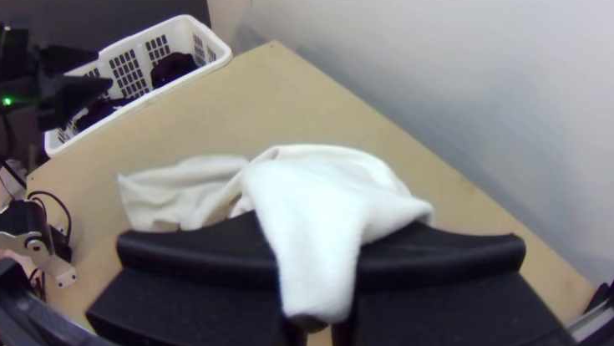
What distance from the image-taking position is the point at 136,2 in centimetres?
109.0

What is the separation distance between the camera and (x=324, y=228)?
57 mm

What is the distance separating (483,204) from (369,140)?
24.4 cm

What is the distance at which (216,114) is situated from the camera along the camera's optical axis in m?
0.556

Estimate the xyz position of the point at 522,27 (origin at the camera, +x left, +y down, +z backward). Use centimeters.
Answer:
(-36.1, -22.3, -33.0)

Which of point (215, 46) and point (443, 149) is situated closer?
point (443, 149)

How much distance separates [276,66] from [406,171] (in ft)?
1.276

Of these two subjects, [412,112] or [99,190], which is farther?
[412,112]

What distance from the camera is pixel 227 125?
53.9 cm

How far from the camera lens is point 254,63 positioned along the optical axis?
651 millimetres

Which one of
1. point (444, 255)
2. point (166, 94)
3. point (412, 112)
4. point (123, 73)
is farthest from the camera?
point (123, 73)

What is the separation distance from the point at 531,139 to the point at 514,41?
0.648ft

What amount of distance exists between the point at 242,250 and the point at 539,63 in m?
0.531

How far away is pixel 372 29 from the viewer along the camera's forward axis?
1.971 feet

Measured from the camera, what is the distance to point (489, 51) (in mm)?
410

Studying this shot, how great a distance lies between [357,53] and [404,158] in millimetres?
344

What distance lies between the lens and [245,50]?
122.4 cm

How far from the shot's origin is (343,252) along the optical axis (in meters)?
0.052

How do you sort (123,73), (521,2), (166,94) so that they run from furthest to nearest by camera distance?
(123,73)
(166,94)
(521,2)

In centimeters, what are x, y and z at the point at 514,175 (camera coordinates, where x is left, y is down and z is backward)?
(-44.3, 2.6, -50.4)

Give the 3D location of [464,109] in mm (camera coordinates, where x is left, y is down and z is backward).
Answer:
(-330, -122, -529)

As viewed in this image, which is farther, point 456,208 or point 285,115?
point 285,115

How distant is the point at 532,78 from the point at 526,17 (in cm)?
10.9
